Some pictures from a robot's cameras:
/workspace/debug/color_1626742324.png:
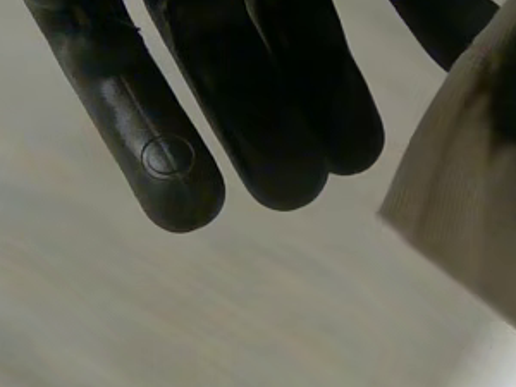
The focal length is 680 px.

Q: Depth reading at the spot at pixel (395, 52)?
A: Roughly 601 mm
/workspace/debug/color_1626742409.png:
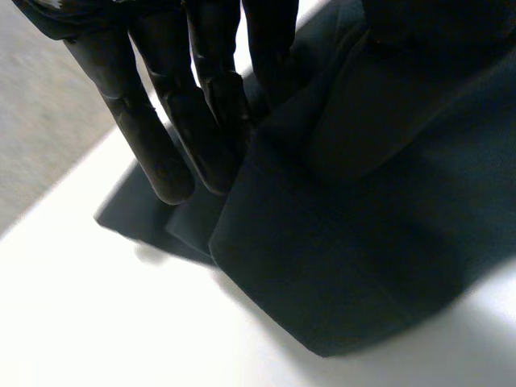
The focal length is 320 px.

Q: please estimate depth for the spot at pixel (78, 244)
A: Roughly 366 mm
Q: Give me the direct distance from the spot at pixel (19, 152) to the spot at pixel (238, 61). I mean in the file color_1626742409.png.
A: Roughly 468 mm
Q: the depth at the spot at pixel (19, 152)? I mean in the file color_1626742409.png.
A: Roughly 610 mm
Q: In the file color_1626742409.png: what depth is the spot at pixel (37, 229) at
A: Roughly 513 mm
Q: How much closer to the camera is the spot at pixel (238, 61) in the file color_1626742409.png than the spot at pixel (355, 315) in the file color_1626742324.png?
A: 131 mm
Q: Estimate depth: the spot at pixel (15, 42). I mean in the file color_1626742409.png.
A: Roughly 560 mm
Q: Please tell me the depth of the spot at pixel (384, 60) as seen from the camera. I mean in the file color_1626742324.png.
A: Roughly 602 mm
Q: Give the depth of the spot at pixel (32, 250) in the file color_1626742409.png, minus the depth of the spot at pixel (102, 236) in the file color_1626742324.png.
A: -162 mm
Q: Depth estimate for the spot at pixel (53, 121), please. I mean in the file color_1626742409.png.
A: Roughly 625 mm
